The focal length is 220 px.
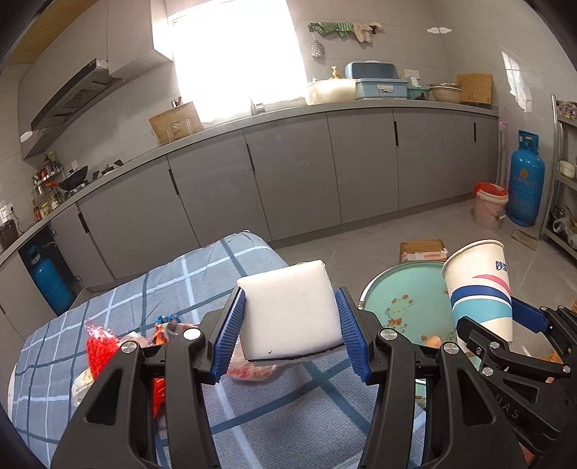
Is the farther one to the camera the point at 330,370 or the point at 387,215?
the point at 387,215

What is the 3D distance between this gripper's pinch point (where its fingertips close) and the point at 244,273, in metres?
0.276

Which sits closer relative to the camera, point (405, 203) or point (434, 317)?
point (434, 317)

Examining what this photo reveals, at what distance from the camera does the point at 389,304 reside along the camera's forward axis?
350 mm

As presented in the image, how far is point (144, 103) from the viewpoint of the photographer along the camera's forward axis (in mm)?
1221

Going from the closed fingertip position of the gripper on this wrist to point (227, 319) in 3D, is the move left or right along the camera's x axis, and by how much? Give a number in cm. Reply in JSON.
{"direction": "left", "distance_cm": 2.6}

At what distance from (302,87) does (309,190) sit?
0.870 meters

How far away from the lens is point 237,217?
1.202m

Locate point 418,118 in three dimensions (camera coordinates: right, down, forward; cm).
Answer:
(77.9, -71.3, 103.0)

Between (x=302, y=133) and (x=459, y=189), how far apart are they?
50.01 inches

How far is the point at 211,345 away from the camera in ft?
0.231

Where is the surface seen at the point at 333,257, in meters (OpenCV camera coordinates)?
(0.239, 0.110, 1.191)

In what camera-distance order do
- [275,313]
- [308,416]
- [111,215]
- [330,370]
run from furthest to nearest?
[111,215] > [330,370] > [308,416] > [275,313]

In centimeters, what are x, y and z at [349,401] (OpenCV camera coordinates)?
(5.8, 15.8, 16.5)

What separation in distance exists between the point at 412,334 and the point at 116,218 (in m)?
1.533

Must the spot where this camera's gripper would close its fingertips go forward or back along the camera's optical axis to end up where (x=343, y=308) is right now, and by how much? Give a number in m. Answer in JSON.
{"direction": "back", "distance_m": 0.030}

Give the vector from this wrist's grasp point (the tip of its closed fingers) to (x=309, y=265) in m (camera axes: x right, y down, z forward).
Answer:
(0.013, -0.018, -0.001)

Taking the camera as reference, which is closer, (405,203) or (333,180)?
(333,180)

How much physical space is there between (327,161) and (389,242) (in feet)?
1.877

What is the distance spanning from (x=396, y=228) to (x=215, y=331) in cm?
140.5

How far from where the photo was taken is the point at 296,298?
118mm

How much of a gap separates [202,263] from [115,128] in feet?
5.759

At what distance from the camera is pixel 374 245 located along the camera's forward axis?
3.945 ft

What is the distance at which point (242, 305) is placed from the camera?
0.114 meters

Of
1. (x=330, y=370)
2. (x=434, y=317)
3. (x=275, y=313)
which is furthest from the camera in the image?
(x=434, y=317)

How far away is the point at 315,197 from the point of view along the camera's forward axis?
121.1cm

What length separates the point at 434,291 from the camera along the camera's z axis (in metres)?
0.321
